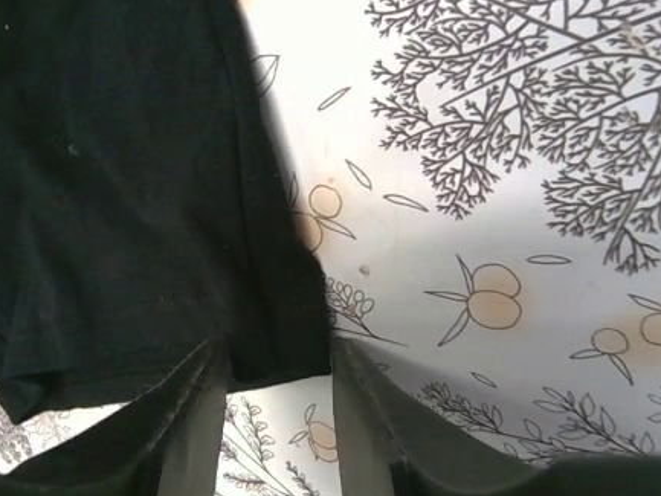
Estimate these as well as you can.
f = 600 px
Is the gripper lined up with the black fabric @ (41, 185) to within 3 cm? no
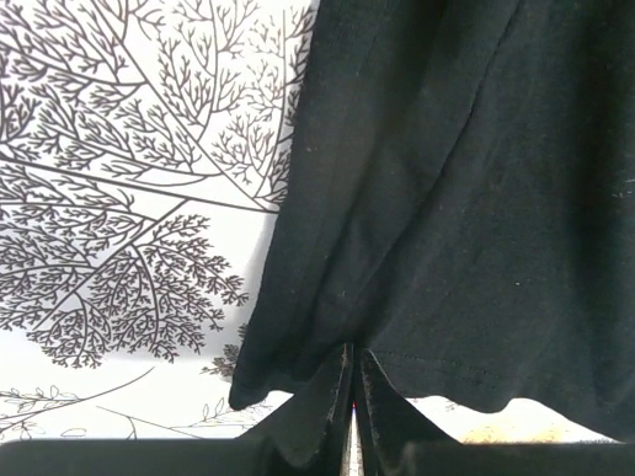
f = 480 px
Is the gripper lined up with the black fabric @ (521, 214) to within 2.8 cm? no
